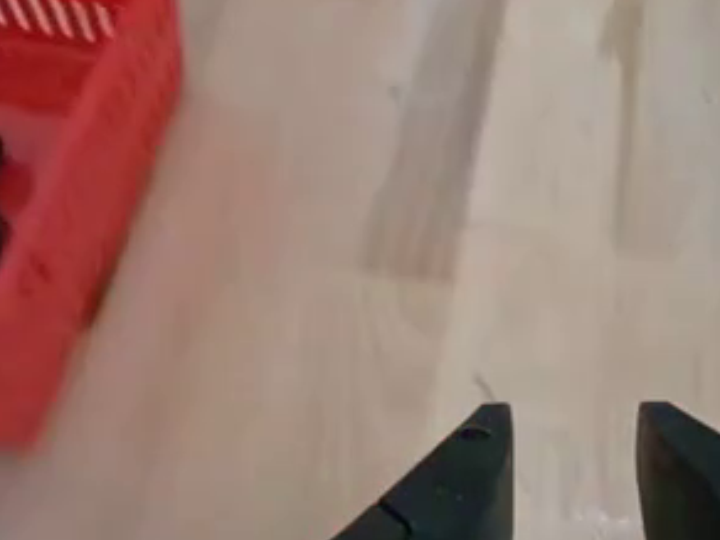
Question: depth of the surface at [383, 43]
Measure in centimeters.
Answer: Depth: 27.0 cm.

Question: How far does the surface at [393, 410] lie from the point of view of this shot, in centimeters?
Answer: Somewhere near 21.2 cm.

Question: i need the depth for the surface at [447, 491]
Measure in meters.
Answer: Looks like 0.076 m.

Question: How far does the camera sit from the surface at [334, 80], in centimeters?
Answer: That's 26.4 cm.

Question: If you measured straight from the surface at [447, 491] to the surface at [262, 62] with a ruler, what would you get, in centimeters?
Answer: ~21.6 cm

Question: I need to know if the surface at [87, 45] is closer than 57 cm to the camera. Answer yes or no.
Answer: Yes.

